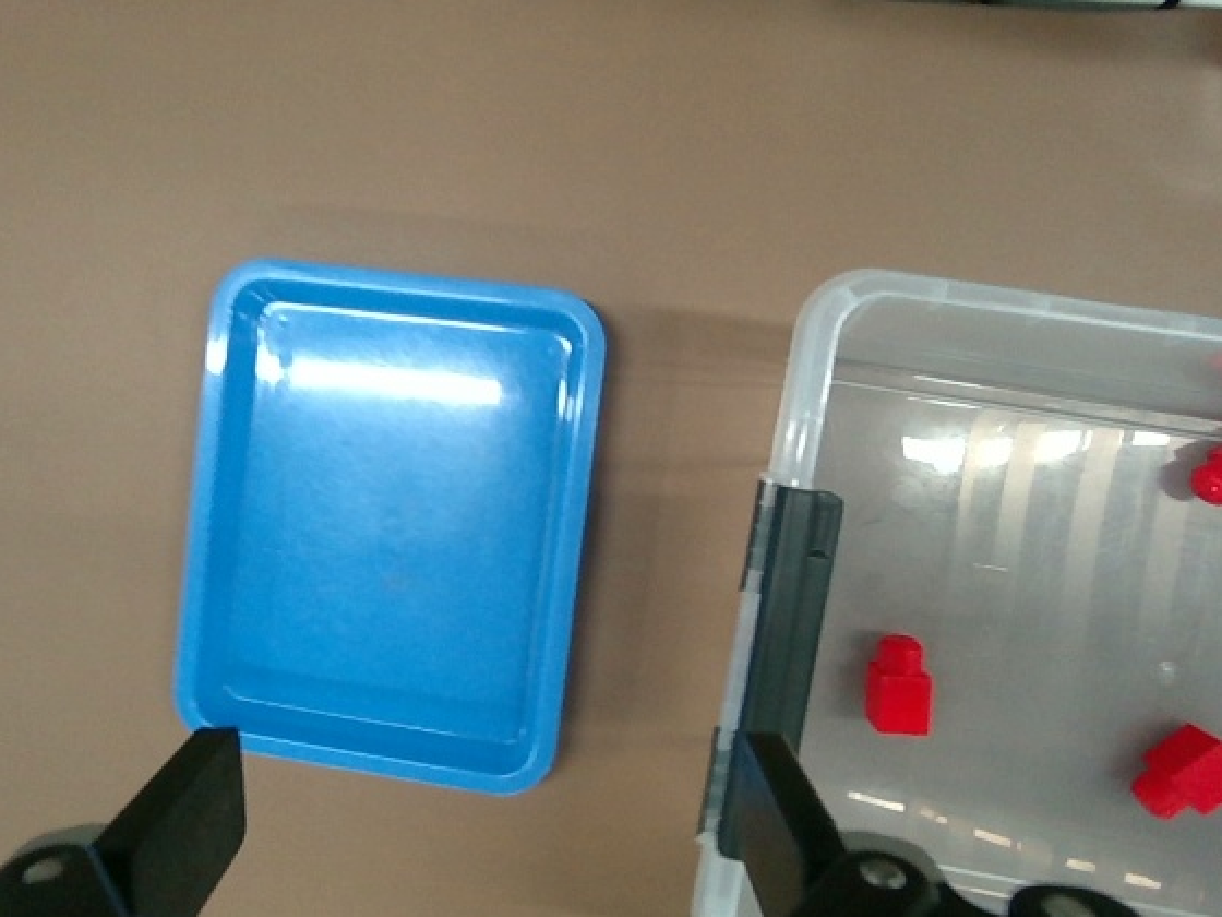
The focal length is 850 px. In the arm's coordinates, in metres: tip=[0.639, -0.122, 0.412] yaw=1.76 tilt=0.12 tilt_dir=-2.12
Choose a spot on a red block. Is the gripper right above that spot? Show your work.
Red block: pixel (897, 682)
Spot straight below the gripper: (583, 548)
Error right in the image ≈ 0.192 m
Error up in the image ≈ -0.080 m
Image right, in the arm's axes = (cos(yaw), sin(yaw)) = (cos(1.76), sin(1.76)) = (-0.188, 0.982)
Image up, in the arm's axes = (-sin(yaw), cos(yaw)) = (-0.982, -0.188)
Move = error right · image right + error up · image up = 0.192 · (-0.188, 0.982) + (-0.080) · (-0.982, -0.188) = (0.042, 0.204) m
New position = tip + move = (0.639, -0.122) + (0.042, 0.204) = (0.681, 0.082) m
Distance to move = √(0.042² + 0.204²) = 0.208 m
Lined up (within 0.02 m)? 0.208 ≥ 0.02, so no
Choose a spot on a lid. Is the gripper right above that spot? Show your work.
Lid: pixel (398, 424)
Spot straight below the gripper: (583, 548)
Error right in the image ≈ -0.125 m
Error up in the image ≈ 0.086 m
Image right, in the arm's axes = (cos(yaw), sin(yaw)) = (cos(1.76), sin(1.76)) = (-0.188, 0.982)
Image up, in the arm's axes = (-sin(yaw), cos(yaw)) = (-0.982, -0.188)
Move = error right · image right + error up · image up = -0.125 · (-0.188, 0.982) + 0.086 · (-0.982, -0.188) = (-0.061, -0.139) m
New position = tip + move = (0.639, -0.122) + (-0.061, -0.139) = (0.578, -0.261) m
Distance to move = √((-0.061)² + (-0.139)²) = 0.152 m
Lined up (within 0.02 m)? 0.152 ≥ 0.02, so no
